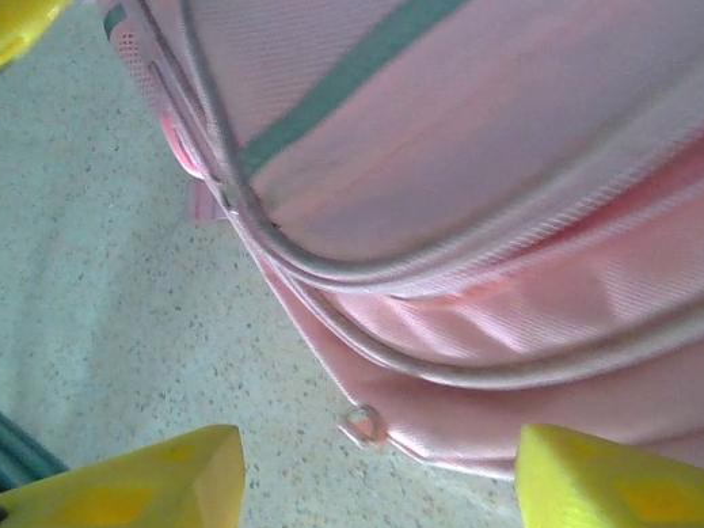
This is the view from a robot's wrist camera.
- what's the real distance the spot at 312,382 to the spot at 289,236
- 0.157 metres
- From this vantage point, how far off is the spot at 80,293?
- 0.395 metres
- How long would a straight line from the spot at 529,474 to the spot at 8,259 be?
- 0.490 metres
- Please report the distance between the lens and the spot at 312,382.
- 0.278 metres
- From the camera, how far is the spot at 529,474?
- 0.086 metres
